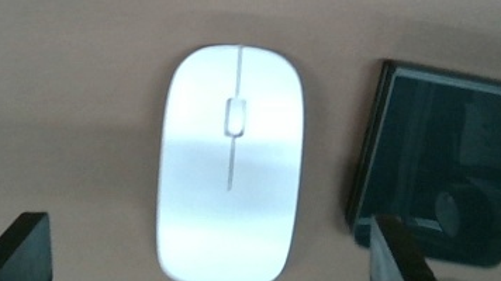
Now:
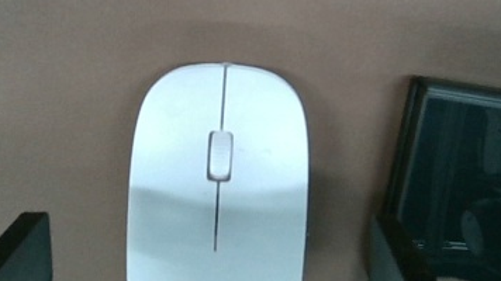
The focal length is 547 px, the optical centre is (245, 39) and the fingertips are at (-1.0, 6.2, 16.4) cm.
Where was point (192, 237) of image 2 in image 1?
[212, 180]
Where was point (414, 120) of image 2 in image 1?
[384, 94]
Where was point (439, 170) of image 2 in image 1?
[403, 134]
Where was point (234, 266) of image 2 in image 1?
[243, 205]
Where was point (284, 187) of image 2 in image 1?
[285, 143]
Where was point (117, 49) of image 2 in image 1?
[150, 32]
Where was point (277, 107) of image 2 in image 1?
[281, 80]
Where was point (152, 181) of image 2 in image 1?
[182, 137]
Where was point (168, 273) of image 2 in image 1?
[192, 208]
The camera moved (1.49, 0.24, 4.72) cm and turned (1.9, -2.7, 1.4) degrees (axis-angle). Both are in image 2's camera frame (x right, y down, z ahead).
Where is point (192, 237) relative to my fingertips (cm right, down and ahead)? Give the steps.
In image 1: (212, 180)
Lens distortion: small
Without the rotation = (212, 180) rotated by (-1.9, 2.7, -1.4) degrees = (241, 200)
Parallax in x = 241 − 192 = 49 px
Pixels from centre = 241 − 245 = -4 px
Depth = (focal length × move right − pixels from centre × move ahead) / parallax = (547 × 1.49 − (-4) × 4.72) / 49 = (815.03 − (-18.88)) / 49 = 833.91 / 49 = 17.0 cm
Right of the camera = (x − centre x) × depth / focal length = (192 − 245) × 17.0 / 547 = -1.6 cm
Down from the camera = (y − centre y) × depth / focal length = (237 − 39) × 17.0 / 547 = 6.2 cm
Offset = (right, down, depth) − fingertips = (-1.6, 6.2, 17.0) − (-1.0, 6.2, 16.4) = (-0.6, 0.0, 0.6) cm
If I closed now, would that point be between the fingertips? maybe
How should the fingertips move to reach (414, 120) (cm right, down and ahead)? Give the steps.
In image 1: (384, 94)
Lens distortion: small
Without the rotation = (384, 94) rotated by (-1.9, 2.7, -1.4) degrees = (414, 109)
Parallax in y = 109 − 120 = -11 px
Pixels from centre = 109 − 39 = 70 px
Depth = (focal length × move down − pixels from centre × move ahead) / parallax = (547 × 0.24 − 70 × 4.72) / (-11) = (131.28 − 330.4) / (-11) = -199.12 / (-11) = 18.1 cm
Right of the camera = (x − centre x) × depth / focal length = (414 − 245) × 18.1 / 547 = 5.6 cm
Down from the camera = (y − centre y) × depth / focal length = (120 − 39) × 18.1 / 547 = 2.7 cm
Offset = (right, down, depth) − fingertips = (5.6, 2.7, 18.1) − (-1.0, 6.2, 16.4) = (6.6, -3.5, 1.7) cm
If I closed now, would that point be between the fingertips? no
